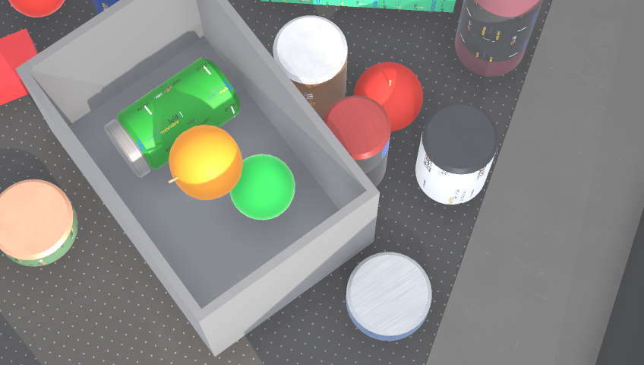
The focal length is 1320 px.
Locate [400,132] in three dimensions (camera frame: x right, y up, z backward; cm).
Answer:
(8.3, 5.3, -139.1)

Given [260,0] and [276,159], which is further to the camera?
[260,0]

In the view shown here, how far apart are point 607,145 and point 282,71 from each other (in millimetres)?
1003

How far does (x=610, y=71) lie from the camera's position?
2.141 metres

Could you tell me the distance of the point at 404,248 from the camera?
1352 mm

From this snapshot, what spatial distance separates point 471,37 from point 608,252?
0.804 m

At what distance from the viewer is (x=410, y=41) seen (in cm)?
142.3

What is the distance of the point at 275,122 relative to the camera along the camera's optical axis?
1.373 m

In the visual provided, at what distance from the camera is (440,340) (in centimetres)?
200.7

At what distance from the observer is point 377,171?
1.319m

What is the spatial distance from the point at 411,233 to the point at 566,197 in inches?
30.59

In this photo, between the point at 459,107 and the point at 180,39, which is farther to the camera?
the point at 180,39

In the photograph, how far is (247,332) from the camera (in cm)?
132.5

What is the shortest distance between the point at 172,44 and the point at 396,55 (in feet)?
0.788

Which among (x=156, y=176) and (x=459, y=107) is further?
(x=156, y=176)

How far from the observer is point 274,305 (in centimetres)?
130.0

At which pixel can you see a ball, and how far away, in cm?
(263, 187), 130.2 cm

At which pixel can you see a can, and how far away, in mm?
(388, 296), 1301 mm

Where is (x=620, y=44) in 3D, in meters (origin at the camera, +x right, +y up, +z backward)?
(0.488, 0.226, -2.155)
